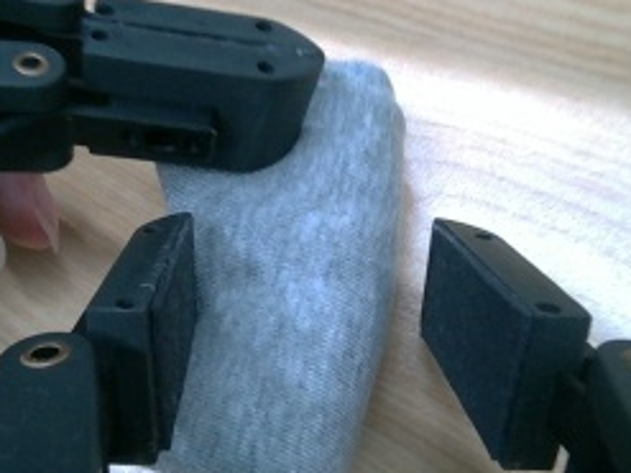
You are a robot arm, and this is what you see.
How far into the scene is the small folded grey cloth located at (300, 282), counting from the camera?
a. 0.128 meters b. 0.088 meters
b
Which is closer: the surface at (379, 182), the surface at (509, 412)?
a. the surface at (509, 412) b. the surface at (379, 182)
a
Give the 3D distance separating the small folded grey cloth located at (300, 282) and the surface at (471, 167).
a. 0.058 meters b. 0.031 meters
a
